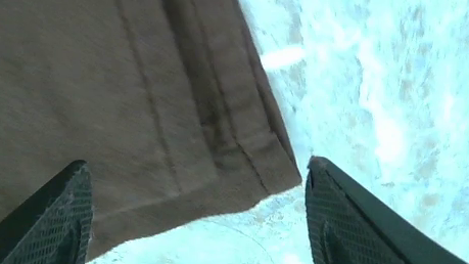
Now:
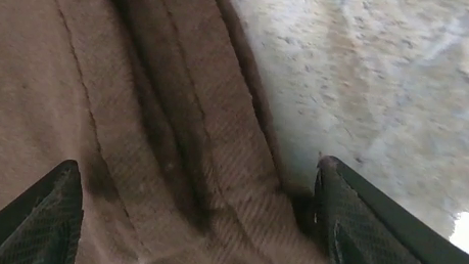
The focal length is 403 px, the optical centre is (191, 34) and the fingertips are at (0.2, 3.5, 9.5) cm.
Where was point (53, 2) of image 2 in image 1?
[115, 8]
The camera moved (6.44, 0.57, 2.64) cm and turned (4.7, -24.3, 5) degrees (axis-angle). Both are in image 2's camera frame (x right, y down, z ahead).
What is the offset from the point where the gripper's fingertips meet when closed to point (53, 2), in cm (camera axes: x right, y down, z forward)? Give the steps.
Match in image 1: (115, 8)
Lens distortion: small
Without the rotation = (115, 8) rotated by (-4.7, 24.3, -5) degrees = (288, 41)
Parallax in x = 288 - 53 = 235 px
Pixels from centre = 288 - 191 = 97 px
Depth = (focal length * move right - pixels from centre * move ahead) / parallax = (403 * 6.44 - 97 * 2.64) / 235 = (2595.32 - 256.08) / 235 = 2339.24 / 235 = 10.0 cm
Right of the camera = (x - centre x) * depth / focal length = (53 - 191) * 10.0 / 403 = -3.4 cm
Down from the camera = (y - centre y) * depth / focal length = (2 - 34) * 10.0 / 403 = -0.8 cm
From the fingertips = (right, down, depth) - fingertips = (-3.4, -0.8, 10.0) - (0.2, 3.5, 9.5) = (-3.6, -4.3, 0.5) cm
Would the fingertips close on that exact spot? no
